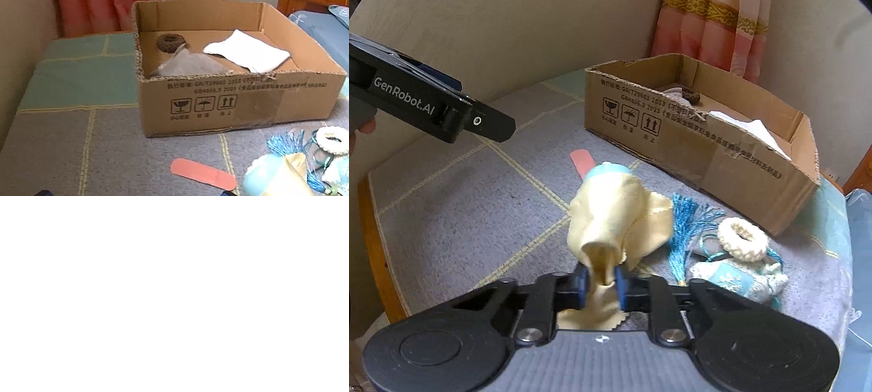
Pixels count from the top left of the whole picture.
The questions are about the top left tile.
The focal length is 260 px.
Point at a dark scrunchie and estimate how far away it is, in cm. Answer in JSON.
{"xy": [168, 41], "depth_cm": 37.9}
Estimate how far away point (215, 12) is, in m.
0.413
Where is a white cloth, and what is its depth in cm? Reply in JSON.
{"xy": [247, 49], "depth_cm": 36.3}
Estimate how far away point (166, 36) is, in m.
0.389
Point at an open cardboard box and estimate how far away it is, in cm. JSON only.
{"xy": [239, 100], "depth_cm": 24.8}
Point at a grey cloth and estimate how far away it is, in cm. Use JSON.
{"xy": [188, 64], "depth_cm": 30.9}
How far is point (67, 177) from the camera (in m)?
0.252
